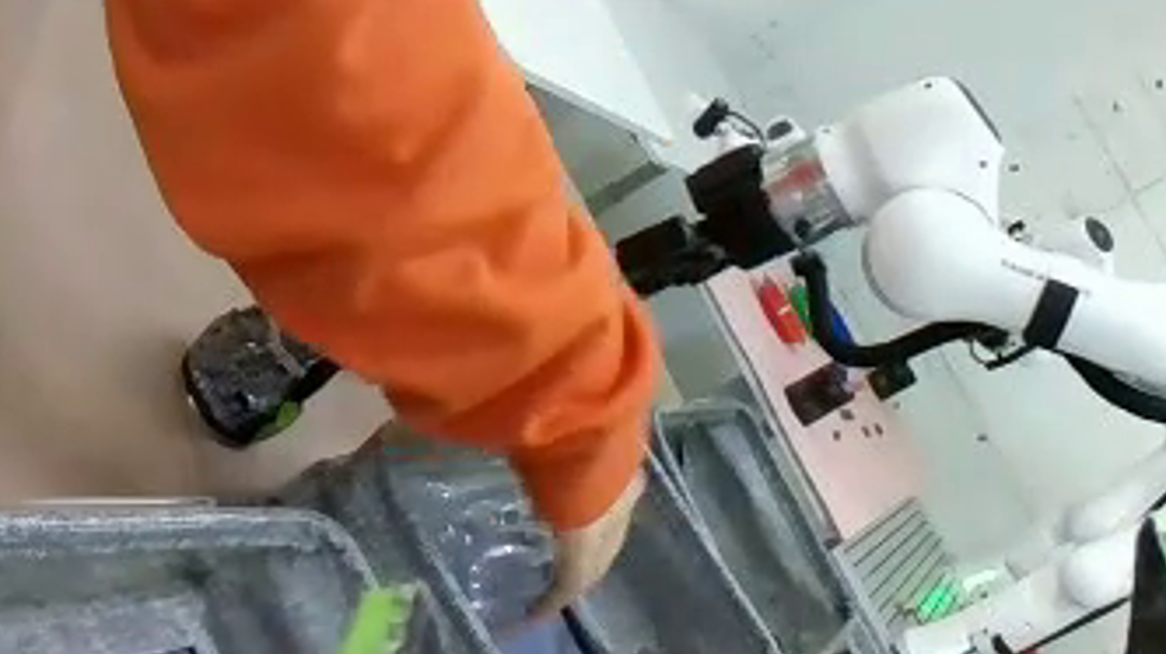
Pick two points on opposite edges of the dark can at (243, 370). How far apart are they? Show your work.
Physical size ~ 6.0 cm
Opposite edges: (203, 331), (293, 420)
Size in the image = sqrt((293 - 203)**2 + (420 - 331)**2) = 127 px
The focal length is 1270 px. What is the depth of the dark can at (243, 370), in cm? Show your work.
Depth = focal length * physical size / size in the image = 1270 * 6.0 / 127 = 60.0 cm
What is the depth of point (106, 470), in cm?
49.1
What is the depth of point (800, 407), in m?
2.136
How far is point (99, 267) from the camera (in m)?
0.555
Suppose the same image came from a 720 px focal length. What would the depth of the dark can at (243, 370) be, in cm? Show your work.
Depth = focal length * physical size / size in the image = 720 * 6.0 / 127 = 34.0 cm
